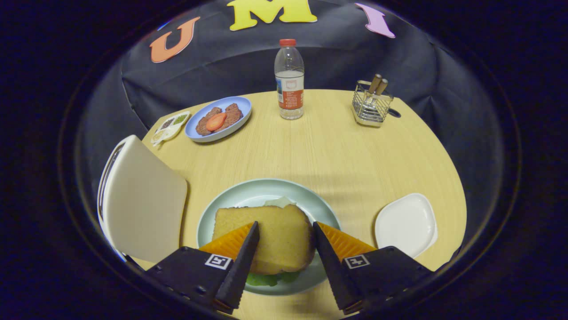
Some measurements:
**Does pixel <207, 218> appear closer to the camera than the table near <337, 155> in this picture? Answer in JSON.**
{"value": true}

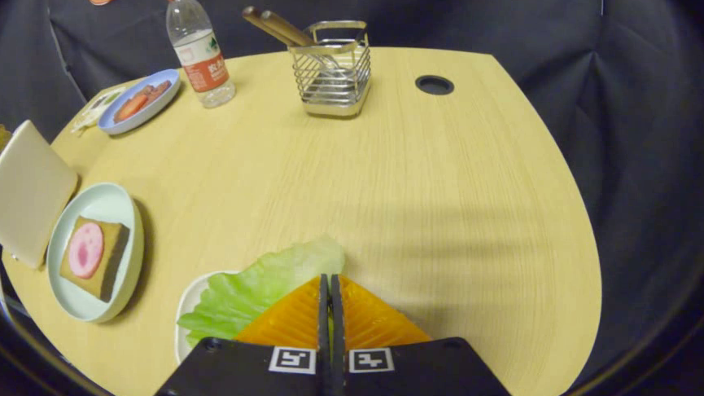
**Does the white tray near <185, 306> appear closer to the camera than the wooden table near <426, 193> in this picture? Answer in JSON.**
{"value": true}

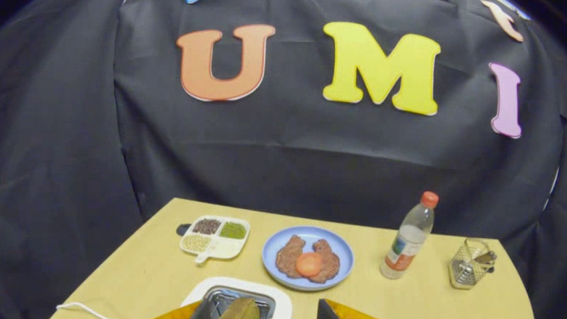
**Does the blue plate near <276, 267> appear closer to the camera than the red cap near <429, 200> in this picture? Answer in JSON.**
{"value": false}

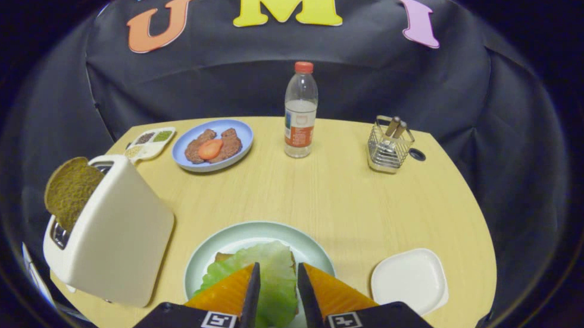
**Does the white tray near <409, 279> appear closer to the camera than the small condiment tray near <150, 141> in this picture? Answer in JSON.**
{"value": true}

